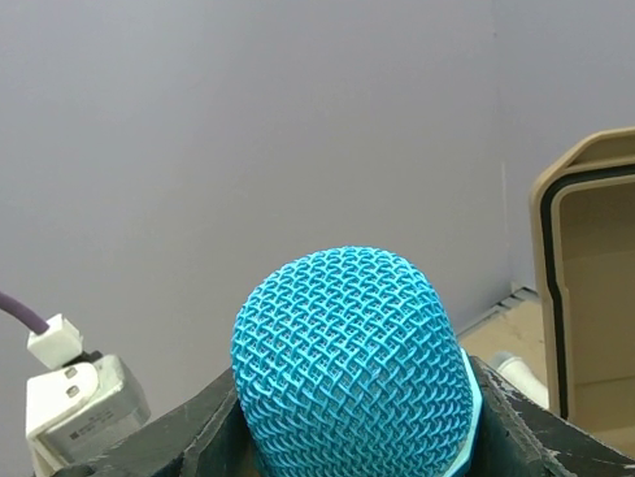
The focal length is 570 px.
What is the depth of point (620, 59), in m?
0.625
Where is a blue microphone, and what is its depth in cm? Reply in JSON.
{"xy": [353, 376], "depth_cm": 9.1}
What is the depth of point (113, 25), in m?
0.525
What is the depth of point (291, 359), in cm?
9.5
